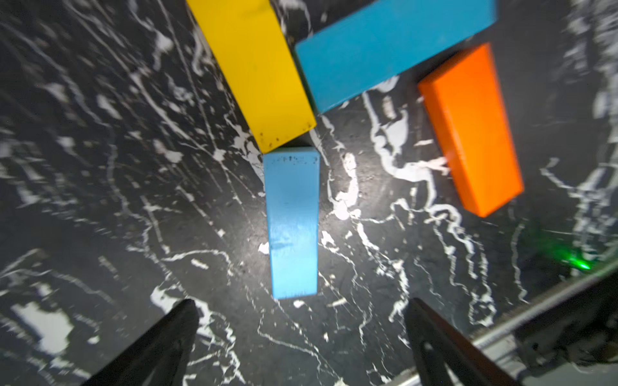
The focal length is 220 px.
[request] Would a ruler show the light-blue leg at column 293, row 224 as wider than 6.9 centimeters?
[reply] no
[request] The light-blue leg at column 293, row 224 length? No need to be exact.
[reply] ~9 centimeters
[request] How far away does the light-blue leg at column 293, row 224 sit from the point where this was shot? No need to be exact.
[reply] ~12 centimeters
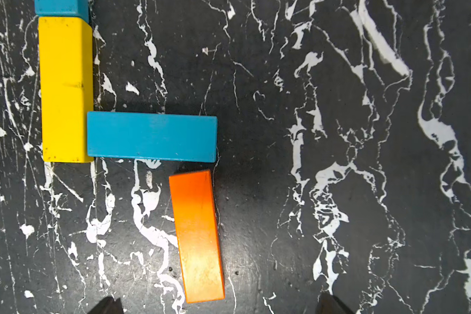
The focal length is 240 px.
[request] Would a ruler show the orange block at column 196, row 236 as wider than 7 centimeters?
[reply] no
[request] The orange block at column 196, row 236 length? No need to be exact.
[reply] ~9 centimeters
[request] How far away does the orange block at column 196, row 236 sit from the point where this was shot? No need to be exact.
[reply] ~17 centimeters
